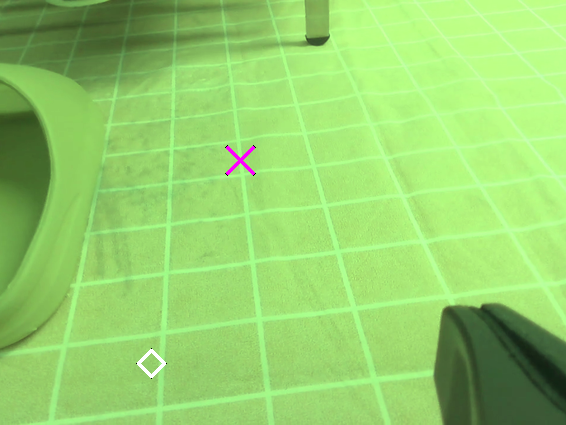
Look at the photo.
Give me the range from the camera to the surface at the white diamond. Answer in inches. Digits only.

9.9

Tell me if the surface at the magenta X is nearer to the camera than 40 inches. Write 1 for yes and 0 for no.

1

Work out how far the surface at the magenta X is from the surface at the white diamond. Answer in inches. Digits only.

6.4

